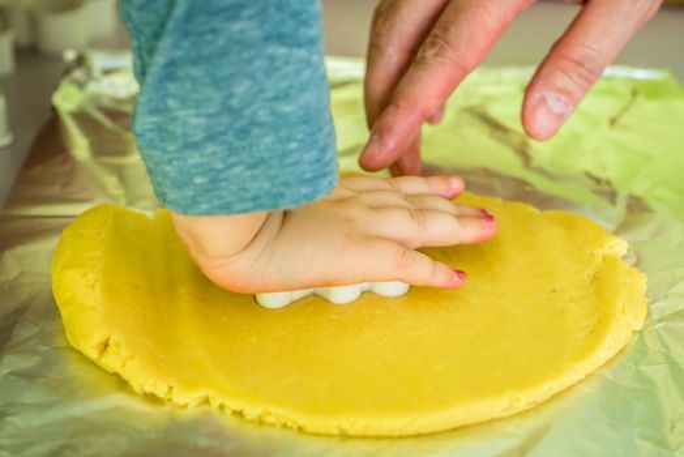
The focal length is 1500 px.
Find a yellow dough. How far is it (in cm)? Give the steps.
Position in the image: (360, 342)
Endpoints: (68, 327), (637, 327)
Size in the image = 637 − 68 = 569 px
Actual size ≈ 21.4 cm
Distance from the camera = focal length × actual size / size in the image = 1500 × 21.4 / 569 = 56.4 cm
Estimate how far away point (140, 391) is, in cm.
53.8
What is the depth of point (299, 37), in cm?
46.8
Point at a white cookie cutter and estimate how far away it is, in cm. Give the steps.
Position in the image: (333, 293)
Endpoints: (256, 299), (407, 286)
Size in the image = √((407 − 256)² + (299 − 286)²) = 152 px
Actual size ≈ 5.8 cm
Distance from the camera = focal length × actual size / size in the image = 1500 × 5.8 / 152 = 57.2 cm
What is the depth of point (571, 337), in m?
0.57
